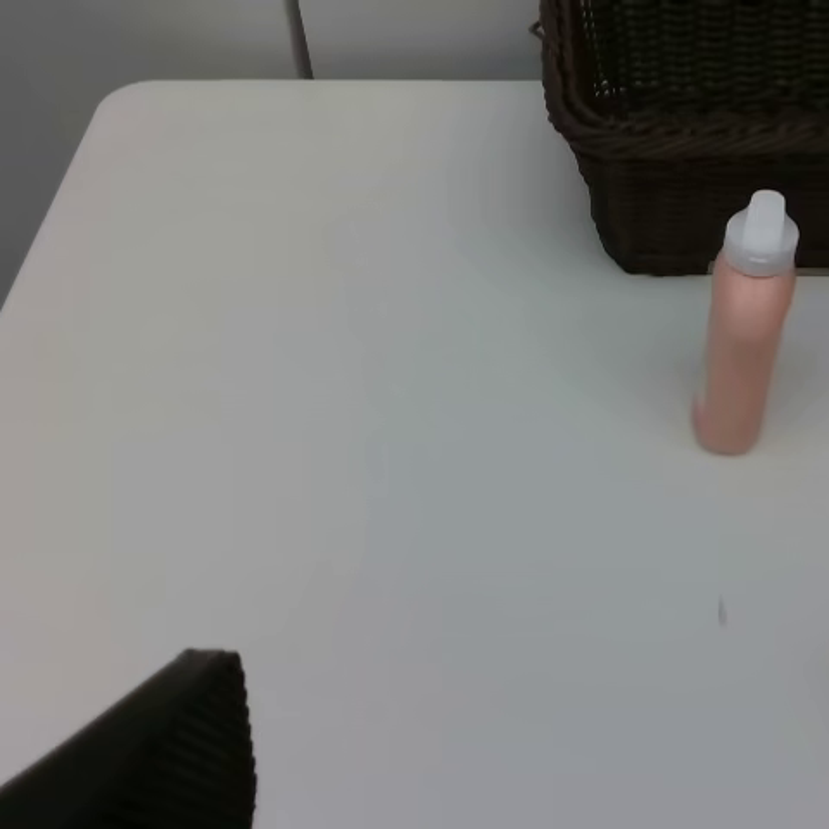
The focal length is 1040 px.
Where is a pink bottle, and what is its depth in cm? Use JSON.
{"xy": [748, 339], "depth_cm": 41.1}
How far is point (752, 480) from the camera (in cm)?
45.7
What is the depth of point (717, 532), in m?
0.44
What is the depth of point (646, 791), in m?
0.37
